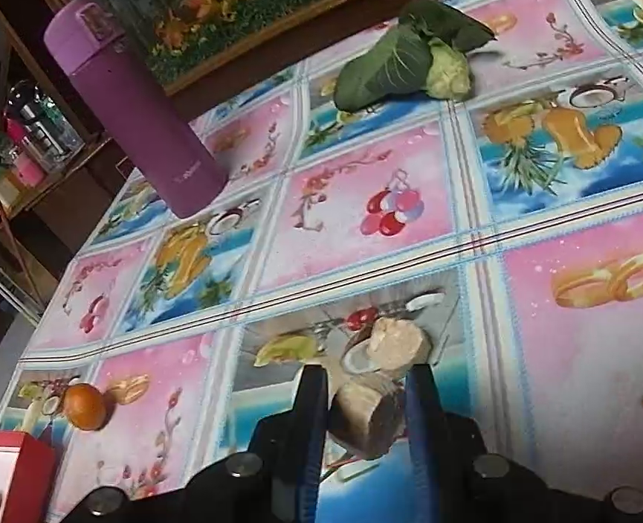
Kindly provide the distance between the fruit-print tablecloth at 592,370 and pixel 530,228.
Approximately 3.2 inches.
Where along the depth axis is the fruit-print tablecloth at 592,370, counting from the camera?
5.5 inches or so.
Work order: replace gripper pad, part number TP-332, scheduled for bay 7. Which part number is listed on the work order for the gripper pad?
TP-332
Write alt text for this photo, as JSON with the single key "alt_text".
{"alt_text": "A robot gripper reaches toward pale, chunky pieces on a fruit-print tablecloth, with a purple bottle, a leafy green vegetable and a small orange-brown round item nearby."}
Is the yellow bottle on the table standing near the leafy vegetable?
The bottle is purple, not yellow.
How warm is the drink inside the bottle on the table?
I can't tell that from a photo.
